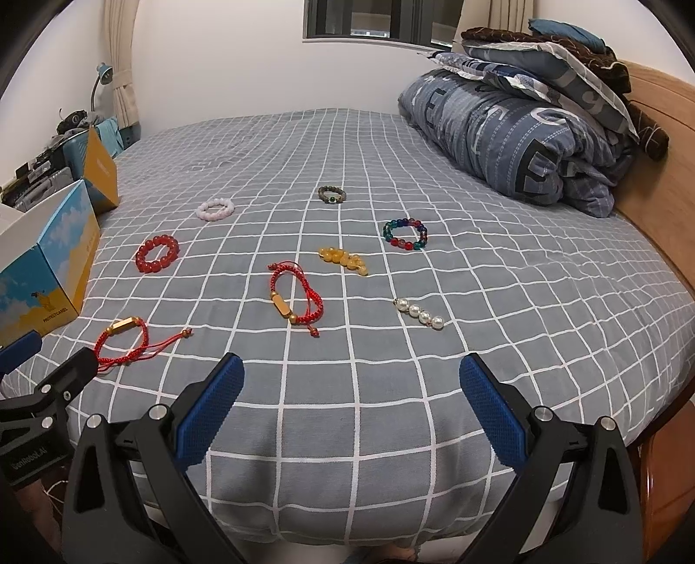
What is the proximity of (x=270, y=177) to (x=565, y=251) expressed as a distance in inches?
22.71

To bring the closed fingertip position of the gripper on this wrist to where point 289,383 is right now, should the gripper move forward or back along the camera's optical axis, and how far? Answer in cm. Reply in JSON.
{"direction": "forward", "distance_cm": 4.3}

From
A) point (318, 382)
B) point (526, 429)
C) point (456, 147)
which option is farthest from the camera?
point (456, 147)

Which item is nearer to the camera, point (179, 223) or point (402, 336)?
point (402, 336)

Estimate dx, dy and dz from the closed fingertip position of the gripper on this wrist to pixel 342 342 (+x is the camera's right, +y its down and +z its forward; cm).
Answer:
(-1.1, 1.0, 7.7)

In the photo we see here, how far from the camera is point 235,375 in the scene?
3.90 inches

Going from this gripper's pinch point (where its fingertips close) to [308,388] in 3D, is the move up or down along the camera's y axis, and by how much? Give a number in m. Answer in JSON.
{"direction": "down", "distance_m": 0.036}

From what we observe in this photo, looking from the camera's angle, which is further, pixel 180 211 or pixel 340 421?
pixel 180 211

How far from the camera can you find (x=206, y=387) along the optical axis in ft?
0.26

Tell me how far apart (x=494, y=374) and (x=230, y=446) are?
198mm

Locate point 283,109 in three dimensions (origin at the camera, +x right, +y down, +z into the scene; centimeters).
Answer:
(-33.7, -81.3, 103.4)

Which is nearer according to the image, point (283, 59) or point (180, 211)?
point (180, 211)

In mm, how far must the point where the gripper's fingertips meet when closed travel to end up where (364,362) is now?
66

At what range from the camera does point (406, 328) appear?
0.738ft

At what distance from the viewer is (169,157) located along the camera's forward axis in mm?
742

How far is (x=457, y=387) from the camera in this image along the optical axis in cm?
17.5

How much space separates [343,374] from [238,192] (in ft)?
1.35

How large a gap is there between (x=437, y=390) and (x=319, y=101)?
127.0 centimetres

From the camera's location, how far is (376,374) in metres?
0.18

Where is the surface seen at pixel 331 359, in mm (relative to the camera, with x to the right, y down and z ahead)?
(-17, 57, 192)

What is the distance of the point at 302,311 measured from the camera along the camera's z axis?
0.762 feet

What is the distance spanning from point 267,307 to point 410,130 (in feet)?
3.23

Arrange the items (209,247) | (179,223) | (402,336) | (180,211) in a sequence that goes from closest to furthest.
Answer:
(402,336) → (209,247) → (179,223) → (180,211)

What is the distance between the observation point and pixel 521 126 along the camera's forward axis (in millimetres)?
392

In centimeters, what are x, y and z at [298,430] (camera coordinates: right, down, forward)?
(-3.5, 9.2, 14.6)

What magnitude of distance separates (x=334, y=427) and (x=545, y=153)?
1.803 ft

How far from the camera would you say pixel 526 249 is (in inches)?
12.60
